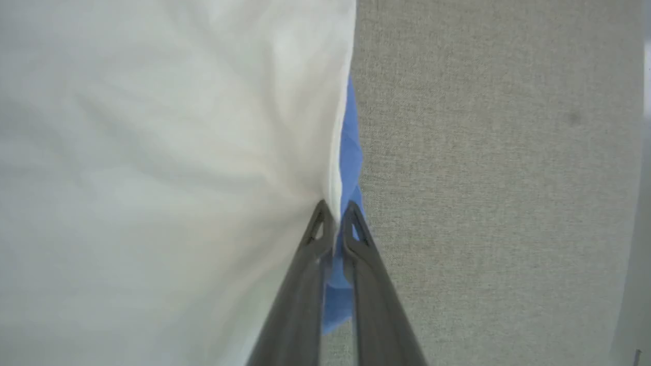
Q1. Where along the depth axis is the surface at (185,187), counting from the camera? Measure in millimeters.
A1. About 116 mm.

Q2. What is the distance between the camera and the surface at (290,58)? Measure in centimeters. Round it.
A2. That's 12 cm.

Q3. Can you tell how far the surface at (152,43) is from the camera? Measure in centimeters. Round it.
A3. It's about 11 cm away.

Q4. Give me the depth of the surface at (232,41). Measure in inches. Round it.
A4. The camera is 5 in from the surface at (232,41).

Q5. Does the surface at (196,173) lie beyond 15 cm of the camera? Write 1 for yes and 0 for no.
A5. 0

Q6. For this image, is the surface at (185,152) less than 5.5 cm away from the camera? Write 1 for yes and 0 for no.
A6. 0

